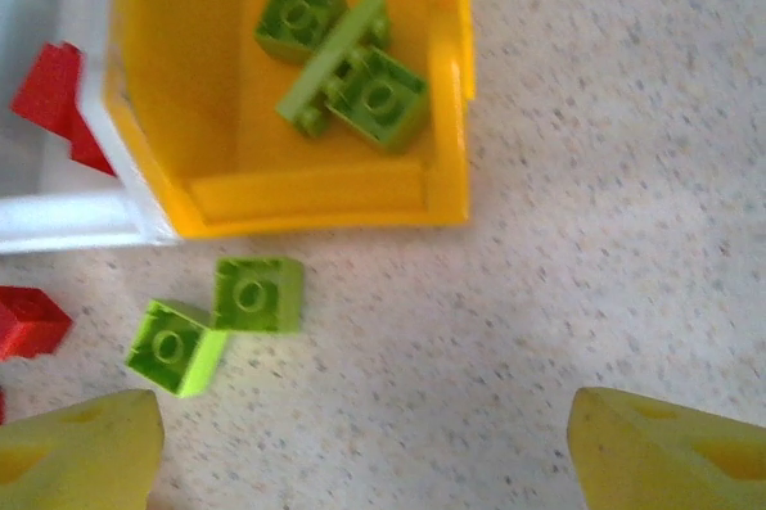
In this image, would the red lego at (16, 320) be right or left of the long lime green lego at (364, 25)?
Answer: left
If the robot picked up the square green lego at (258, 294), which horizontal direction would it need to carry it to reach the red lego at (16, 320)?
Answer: left
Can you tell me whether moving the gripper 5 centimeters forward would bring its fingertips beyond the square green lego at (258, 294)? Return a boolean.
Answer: False
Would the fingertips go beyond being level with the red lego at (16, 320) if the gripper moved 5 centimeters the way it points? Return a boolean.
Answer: False
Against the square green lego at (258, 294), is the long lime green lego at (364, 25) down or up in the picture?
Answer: up
